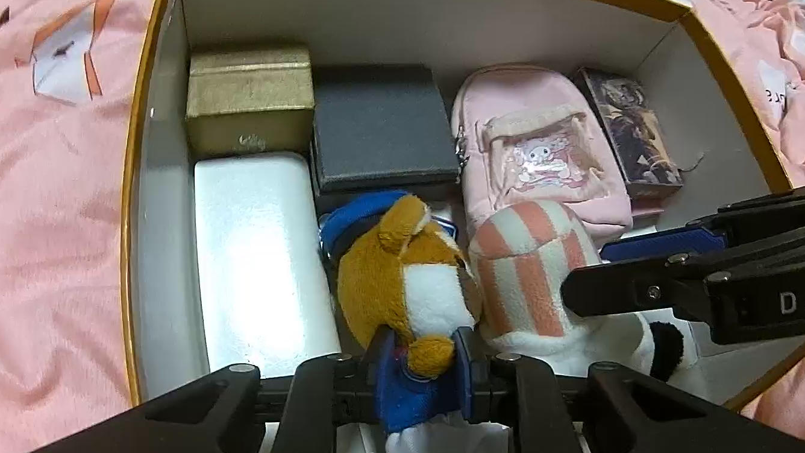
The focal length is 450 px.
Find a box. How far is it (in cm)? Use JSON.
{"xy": [249, 99], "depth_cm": 17.7}
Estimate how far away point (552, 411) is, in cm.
7.9
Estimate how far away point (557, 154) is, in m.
0.234
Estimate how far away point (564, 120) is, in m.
0.238
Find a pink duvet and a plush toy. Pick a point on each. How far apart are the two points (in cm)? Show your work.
Pink duvet: pixel (52, 178), depth ≈ 16.2 cm
Plush toy: pixel (403, 276), depth ≈ 15.7 cm
Gap in the image plane ≈ 18.2 cm
Depth gap = 16.2 - 15.7 = 0.5 cm
Total distance = sqrt(gap in the image plane^2 + depth gap^2) = sqrt(18.2^2 + 0.5^2) = 18.2 cm
